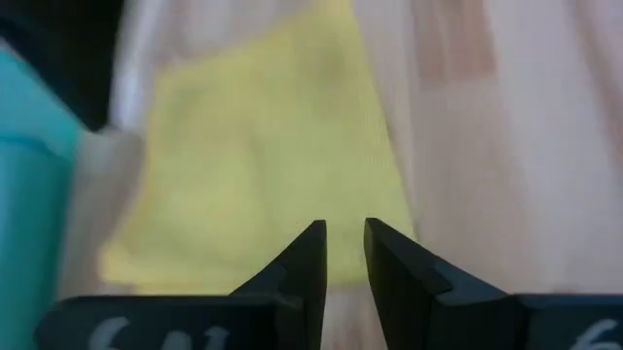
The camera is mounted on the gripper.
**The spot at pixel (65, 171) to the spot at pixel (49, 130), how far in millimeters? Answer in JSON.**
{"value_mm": 31}

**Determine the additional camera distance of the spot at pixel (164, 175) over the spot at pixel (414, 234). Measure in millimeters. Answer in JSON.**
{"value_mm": 63}

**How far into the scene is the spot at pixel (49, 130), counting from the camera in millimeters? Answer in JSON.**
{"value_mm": 223}

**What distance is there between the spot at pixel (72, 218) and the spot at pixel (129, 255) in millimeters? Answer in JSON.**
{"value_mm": 70}

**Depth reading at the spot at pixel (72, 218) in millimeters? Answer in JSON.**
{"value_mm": 214}

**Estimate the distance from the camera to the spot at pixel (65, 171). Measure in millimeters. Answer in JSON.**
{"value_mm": 226}

